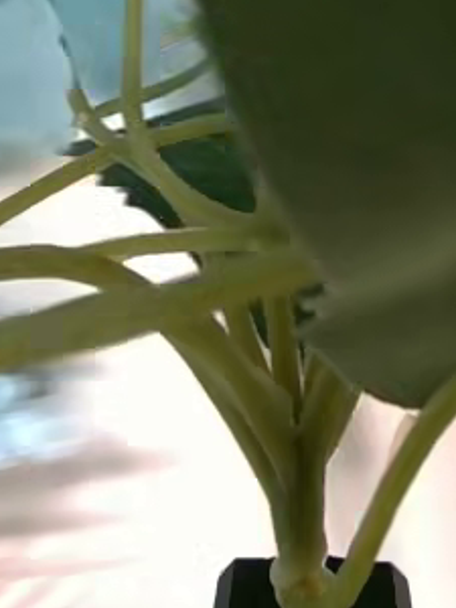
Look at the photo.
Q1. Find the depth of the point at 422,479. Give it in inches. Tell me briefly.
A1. The distance from the camera to the point at 422,479 is 11.9 inches.

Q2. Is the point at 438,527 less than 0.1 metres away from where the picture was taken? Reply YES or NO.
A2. NO

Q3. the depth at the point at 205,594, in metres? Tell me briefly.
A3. From the lens, the point at 205,594 is about 0.302 metres away.

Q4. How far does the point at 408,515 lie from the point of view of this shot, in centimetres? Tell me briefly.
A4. From the lens, the point at 408,515 is about 30.6 centimetres away.

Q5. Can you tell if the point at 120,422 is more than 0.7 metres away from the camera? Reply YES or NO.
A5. NO

